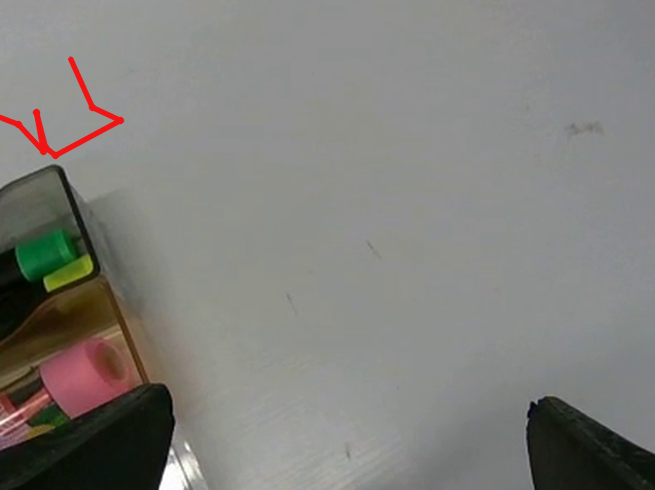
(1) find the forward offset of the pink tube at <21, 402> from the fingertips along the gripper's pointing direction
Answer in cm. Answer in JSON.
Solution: {"estimate_cm": 11.8}
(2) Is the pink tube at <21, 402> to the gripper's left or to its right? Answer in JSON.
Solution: {"estimate": "left"}
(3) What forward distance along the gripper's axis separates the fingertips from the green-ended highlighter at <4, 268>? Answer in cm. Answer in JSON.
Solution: {"estimate_cm": 21.0}
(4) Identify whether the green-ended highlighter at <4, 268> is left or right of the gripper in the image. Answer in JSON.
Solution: {"estimate": "left"}
